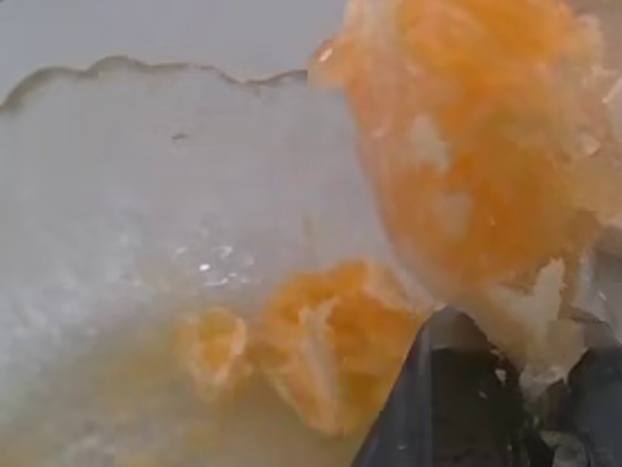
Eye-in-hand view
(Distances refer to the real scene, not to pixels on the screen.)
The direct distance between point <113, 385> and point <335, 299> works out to 5.7 cm.
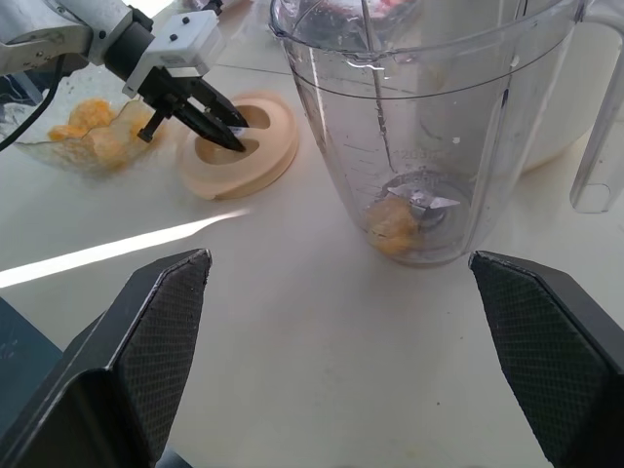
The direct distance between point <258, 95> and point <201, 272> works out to 36.6 cm.
